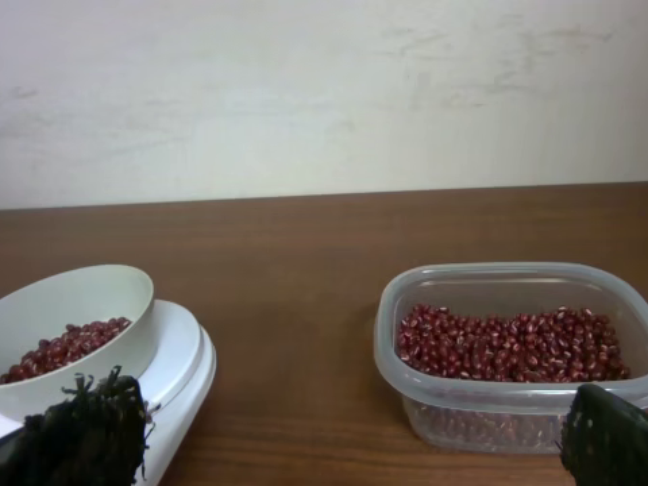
Find the distance between the surface at (479, 154) and the camera.
Answer: 0.572 metres
Estimate depth: the surface at (114, 427).
Answer: 0.085 metres
Find the distance between the surface at (435, 313) and the camera.
Answer: 0.303 metres
How much distance separates the camera from the surface at (628, 272)?
Answer: 0.388 metres
